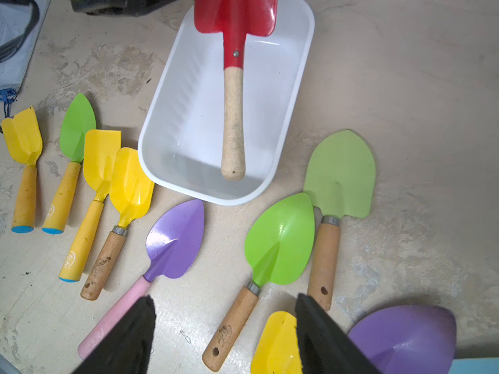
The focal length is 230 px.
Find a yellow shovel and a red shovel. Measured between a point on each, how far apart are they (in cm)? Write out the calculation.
Yellow shovel: pixel (20, 128), depth ≈ 38.9 cm
Red shovel: pixel (235, 8), depth ≈ 19.8 cm
Offset in the image plane ≈ 36.4 cm
Depth offset = 38.9 − 19.8 = 19.1 cm
Distance = √(offset in the image plane² + depth offset²) = √(36.4² + 19.1²) = 41.1 cm
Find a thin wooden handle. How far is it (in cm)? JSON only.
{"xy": [214, 355], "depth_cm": 23.3}
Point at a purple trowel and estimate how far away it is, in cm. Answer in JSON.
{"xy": [174, 237], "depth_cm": 30.1}
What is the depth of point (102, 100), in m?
0.387
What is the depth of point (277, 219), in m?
0.275
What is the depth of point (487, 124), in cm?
25.4
